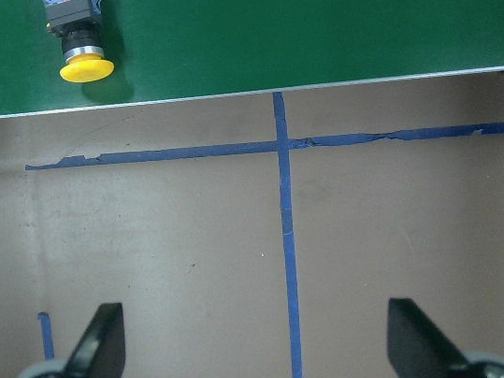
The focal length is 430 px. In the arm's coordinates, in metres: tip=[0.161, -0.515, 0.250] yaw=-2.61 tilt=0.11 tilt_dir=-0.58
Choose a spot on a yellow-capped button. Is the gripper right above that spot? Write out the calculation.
Yellow-capped button: pixel (84, 68)
Where the gripper would land: (248, 212)
Gap right in the picture ≈ -0.115 m
Gap up in the picture ≈ 0.121 m
Picture right, in the arm's axes = (cos(yaw), sin(yaw)) = (cos(-2.61), sin(-2.61)) = (-0.862, -0.507)
Picture up, in the arm's axes = (-sin(yaw), cos(yaw)) = (0.507, -0.862)
Move = gap right × picture right + gap up × picture up = -0.115 × (-0.862, -0.507) + 0.121 × (0.507, -0.862) = (0.160, -0.046) m
New position = tip + move = (0.161, -0.515) + (0.160, -0.046) = (0.321, -0.561) m
Distance to move = √(0.160² + (-0.046)²) = 0.166 m
Lined up (within 0.02 m)? 0.166 ≥ 0.02, so no
